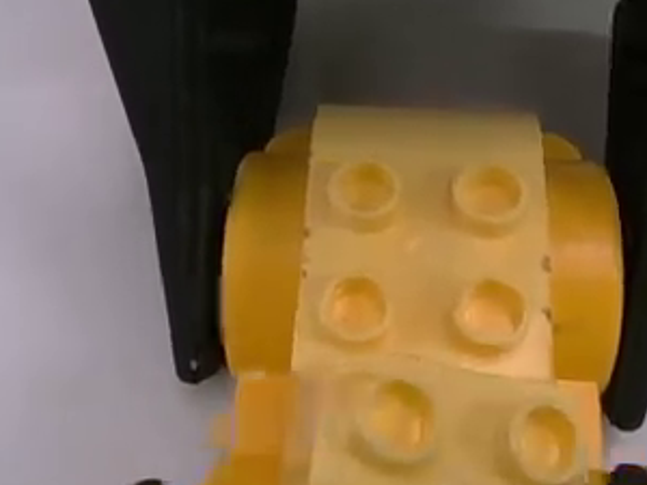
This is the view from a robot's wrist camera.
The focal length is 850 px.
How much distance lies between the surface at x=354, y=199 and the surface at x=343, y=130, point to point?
1.2cm
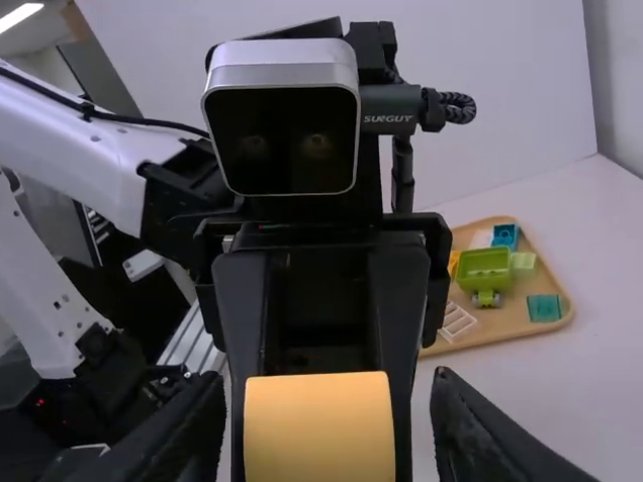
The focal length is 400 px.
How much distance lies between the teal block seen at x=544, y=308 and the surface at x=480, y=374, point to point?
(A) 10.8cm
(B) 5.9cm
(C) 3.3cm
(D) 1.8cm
(A)
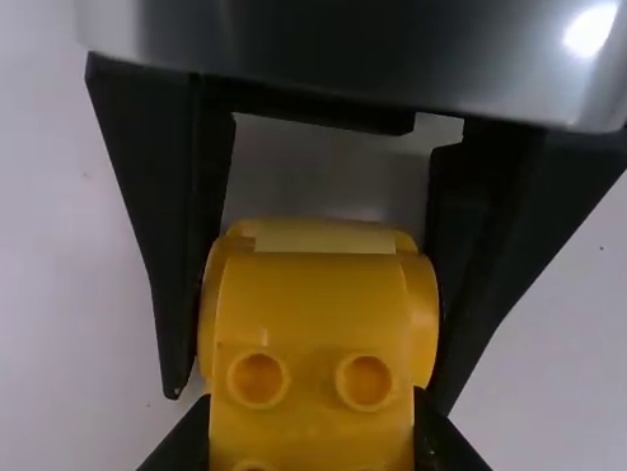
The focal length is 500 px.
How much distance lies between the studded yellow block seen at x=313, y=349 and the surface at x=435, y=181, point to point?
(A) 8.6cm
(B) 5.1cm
(A)
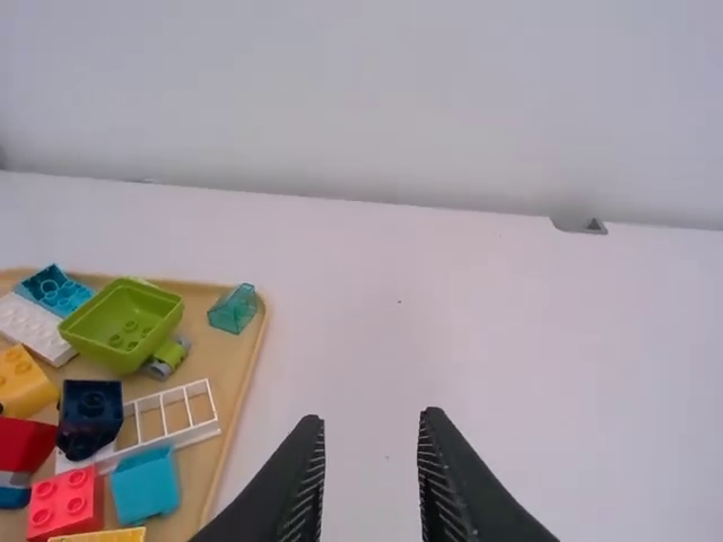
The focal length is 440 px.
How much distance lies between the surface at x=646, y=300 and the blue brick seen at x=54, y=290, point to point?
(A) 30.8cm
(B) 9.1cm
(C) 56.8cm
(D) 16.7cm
(C)
